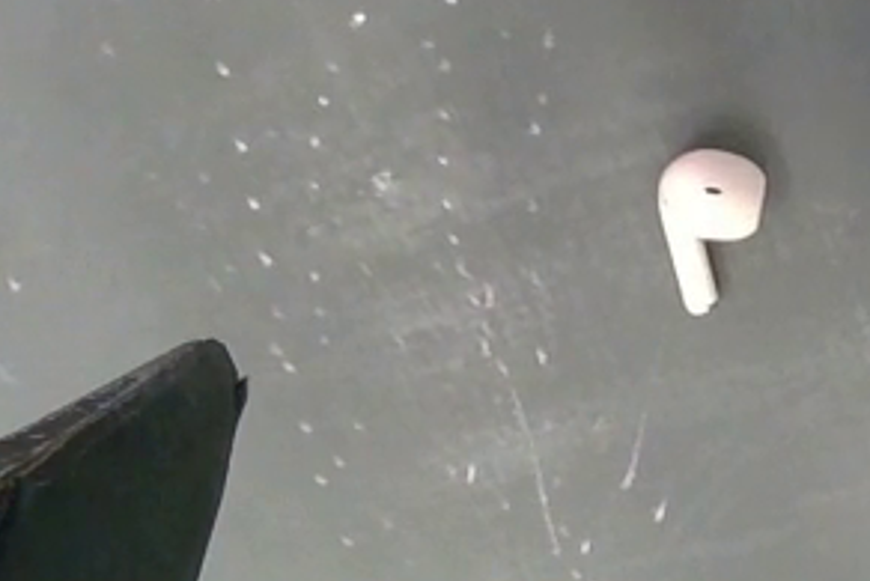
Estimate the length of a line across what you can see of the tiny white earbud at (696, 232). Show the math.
True size ~ 1.6 cm
Edges: (665, 232), (752, 232)
Size in pixels = 752 - 665 = 87 px
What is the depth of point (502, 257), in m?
0.222
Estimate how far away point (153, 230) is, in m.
0.240
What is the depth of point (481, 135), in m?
0.214
